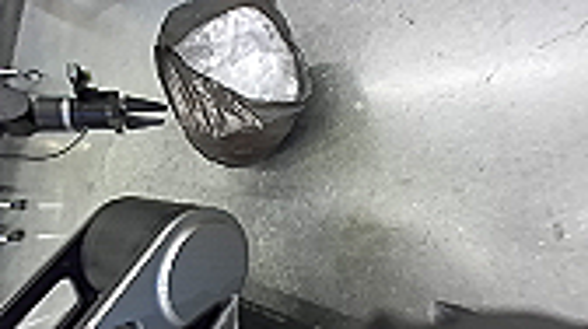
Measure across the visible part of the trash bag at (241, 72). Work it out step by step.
Actual span ≈ 23.8 cm
Endpoints: (174, 103), (295, 48)
Span in the image = √((295 − 174)² + (103 − 48)²) = 133 px
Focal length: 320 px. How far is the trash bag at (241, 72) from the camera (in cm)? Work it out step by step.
Depth = focal length × actual span / span in the image = 320 × 23.8 / 133 = 57.3 cm
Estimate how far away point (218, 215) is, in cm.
34.1
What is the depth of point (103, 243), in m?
0.346
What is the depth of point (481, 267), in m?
0.465
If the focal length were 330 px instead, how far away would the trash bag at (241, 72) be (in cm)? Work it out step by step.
Depth = focal length × actual span / span in the image = 330 × 23.8 / 133 = 59.1 cm
